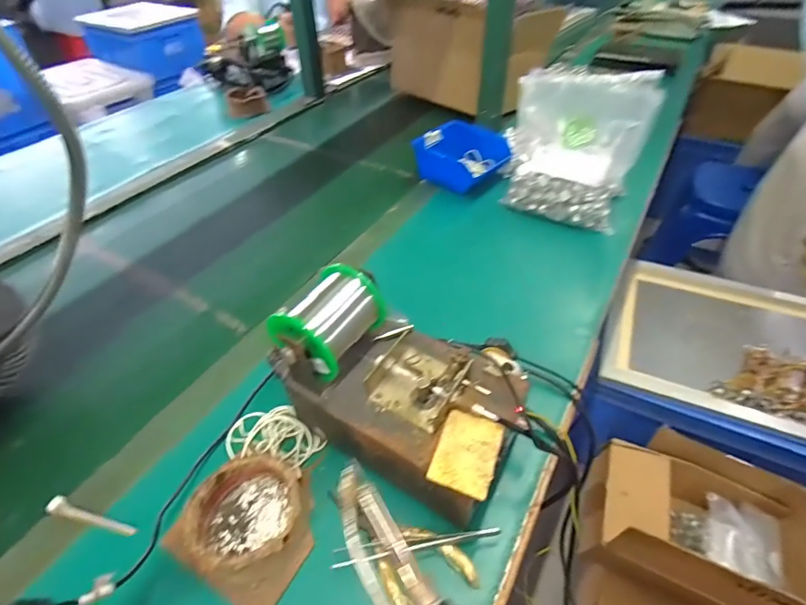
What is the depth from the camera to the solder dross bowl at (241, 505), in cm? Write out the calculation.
Edge pixels: (183, 511), (303, 511)
Actual size parallel to the image plane ≈ 9.4 cm
Size in pixels = 303 - 183 = 120 px
Focal length ≈ 430 px
Distance = focal length · actual size / size in pixels = 430 · 9.4 / 120 = 33.7 cm
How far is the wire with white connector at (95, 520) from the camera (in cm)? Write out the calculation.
Edge pixels: (46, 504), (138, 530)
Actual size parallel to the image plane ≈ 7.8 cm
Size in pixels = √((138 - 46)² + (530 - 504)²) = 96 px
Distance = focal length · actual size / size in pixels = 430 · 7.8 / 96 = 34.9 cm
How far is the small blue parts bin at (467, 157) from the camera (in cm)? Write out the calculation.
Edge pixels: (414, 155), (511, 155)
Actual size parallel to the image plane ≈ 16.6 cm
Size in pixels = 511 - 414 = 97 px
Distance = focal length · actual size / size in pixels = 430 · 16.6 / 97 = 73.6 cm
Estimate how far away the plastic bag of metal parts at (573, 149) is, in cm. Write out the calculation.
Edge pixels: (596, 72), (559, 223)
Actual size parallel to the image plane ≈ 22.3 cm
Size in pixels = √((596 - 559)² + (223 - 72)²) = 155 px
Distance = focal length · actual size / size in pixels = 430 · 22.3 / 155 = 61.9 cm
